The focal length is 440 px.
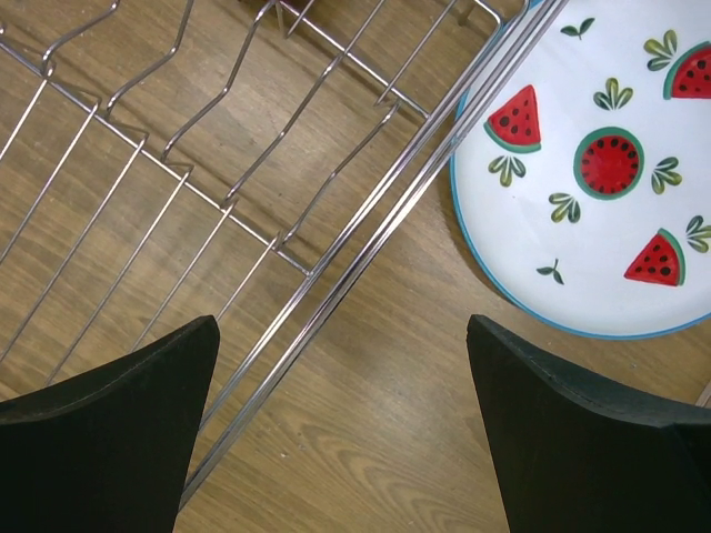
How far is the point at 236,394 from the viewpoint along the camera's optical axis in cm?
28.4

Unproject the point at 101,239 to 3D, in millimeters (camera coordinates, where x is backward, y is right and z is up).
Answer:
(-272, -162, 19)

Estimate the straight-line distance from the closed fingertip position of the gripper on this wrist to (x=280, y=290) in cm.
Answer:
13.3

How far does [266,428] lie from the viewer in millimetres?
287

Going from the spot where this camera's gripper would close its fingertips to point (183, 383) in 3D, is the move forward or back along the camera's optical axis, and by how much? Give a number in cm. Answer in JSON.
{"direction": "back", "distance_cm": 2.8}

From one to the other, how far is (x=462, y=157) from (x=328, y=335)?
13.6 centimetres

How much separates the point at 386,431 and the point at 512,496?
0.617 ft

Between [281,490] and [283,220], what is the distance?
0.181m

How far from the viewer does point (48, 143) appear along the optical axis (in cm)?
26.5

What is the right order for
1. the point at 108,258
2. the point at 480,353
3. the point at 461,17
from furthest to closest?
the point at 108,258
the point at 461,17
the point at 480,353

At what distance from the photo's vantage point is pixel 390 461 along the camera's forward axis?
0.289 meters

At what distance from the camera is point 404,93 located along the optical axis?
0.847 ft

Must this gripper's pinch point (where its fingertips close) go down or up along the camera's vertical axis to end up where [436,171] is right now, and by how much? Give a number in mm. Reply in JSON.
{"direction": "up", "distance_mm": 77}

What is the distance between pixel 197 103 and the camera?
0.856 feet

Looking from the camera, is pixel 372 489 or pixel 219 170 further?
pixel 372 489

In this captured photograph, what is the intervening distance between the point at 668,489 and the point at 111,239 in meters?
0.295

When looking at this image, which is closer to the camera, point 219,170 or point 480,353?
point 480,353

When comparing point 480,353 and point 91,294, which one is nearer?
point 480,353

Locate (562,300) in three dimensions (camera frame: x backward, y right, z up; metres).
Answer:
(-0.263, 0.124, -0.019)

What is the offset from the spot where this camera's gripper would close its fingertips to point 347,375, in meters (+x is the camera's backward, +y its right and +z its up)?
(-0.133, -0.001, -0.049)

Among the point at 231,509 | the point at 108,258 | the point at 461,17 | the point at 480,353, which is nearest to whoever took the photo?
the point at 480,353

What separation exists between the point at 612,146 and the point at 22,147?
35.6cm

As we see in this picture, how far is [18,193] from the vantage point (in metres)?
0.269

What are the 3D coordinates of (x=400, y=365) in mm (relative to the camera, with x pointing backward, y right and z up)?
(-280, 27, -62)

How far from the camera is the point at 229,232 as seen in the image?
0.271 meters

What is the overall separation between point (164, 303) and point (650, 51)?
32.5 cm

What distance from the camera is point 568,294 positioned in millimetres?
263
